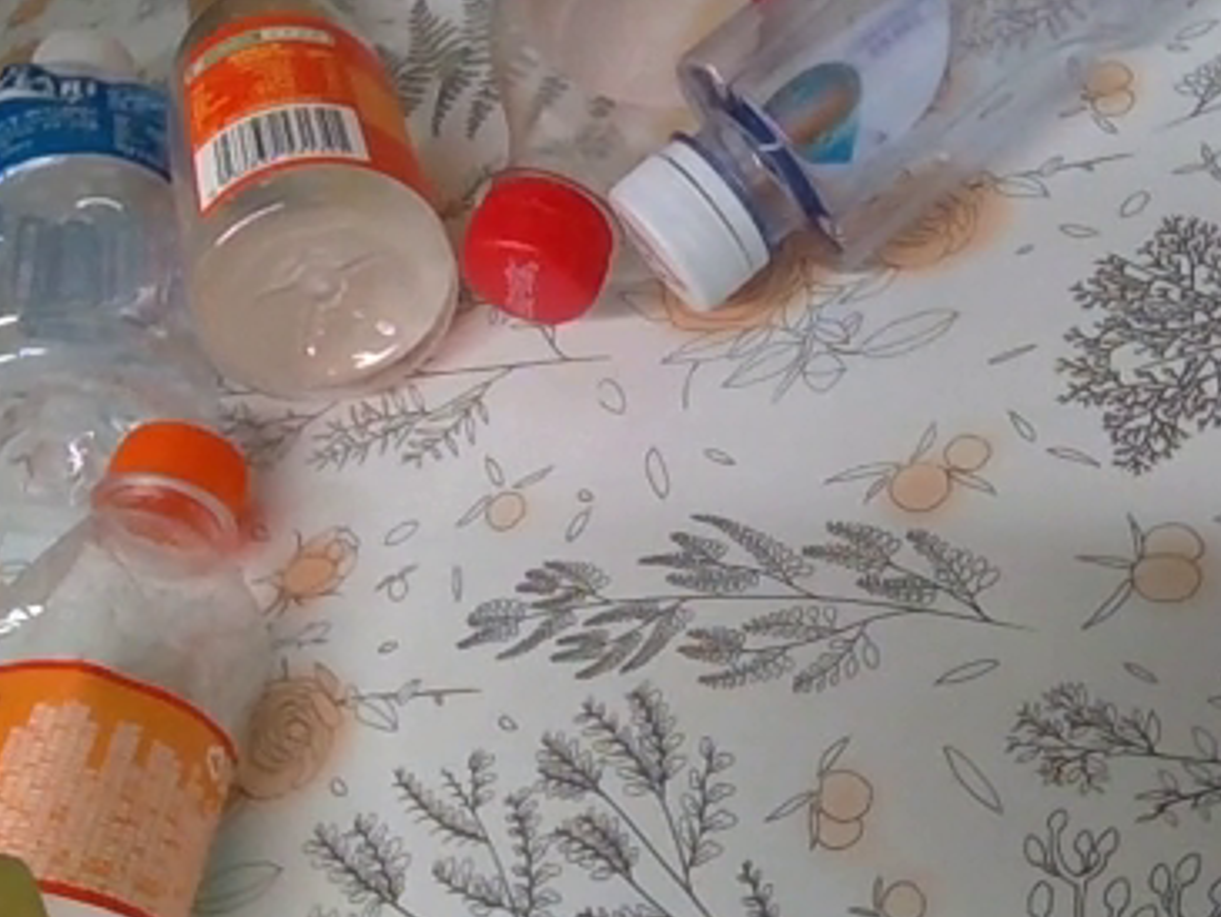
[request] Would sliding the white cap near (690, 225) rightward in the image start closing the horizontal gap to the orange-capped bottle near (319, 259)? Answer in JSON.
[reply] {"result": "no"}
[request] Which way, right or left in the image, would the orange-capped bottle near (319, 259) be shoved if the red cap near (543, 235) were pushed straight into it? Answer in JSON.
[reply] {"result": "left"}
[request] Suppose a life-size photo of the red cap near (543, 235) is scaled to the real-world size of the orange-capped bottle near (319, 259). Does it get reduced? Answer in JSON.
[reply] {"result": "no"}
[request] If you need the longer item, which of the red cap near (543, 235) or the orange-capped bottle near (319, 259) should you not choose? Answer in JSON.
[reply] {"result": "the red cap"}
